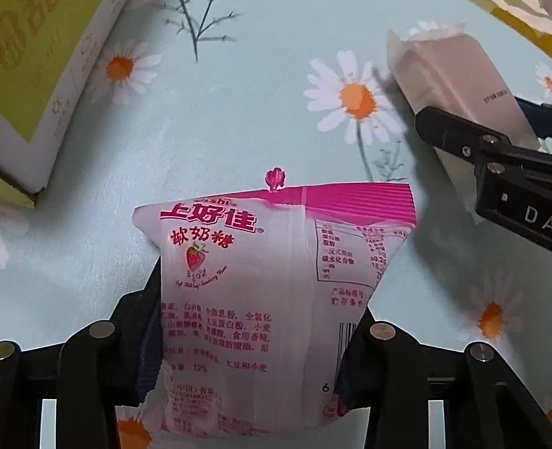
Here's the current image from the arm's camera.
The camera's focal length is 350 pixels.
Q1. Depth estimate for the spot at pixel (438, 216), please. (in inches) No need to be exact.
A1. About 6 inches

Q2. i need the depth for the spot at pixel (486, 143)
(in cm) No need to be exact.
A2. About 13 centimeters

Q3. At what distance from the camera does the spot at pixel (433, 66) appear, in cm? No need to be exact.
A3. About 15 centimeters

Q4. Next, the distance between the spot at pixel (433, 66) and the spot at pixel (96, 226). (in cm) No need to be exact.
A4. About 17 centimeters

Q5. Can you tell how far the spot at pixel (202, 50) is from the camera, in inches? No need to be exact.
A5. About 6 inches

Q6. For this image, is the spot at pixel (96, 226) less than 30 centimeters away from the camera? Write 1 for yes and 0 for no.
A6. 1

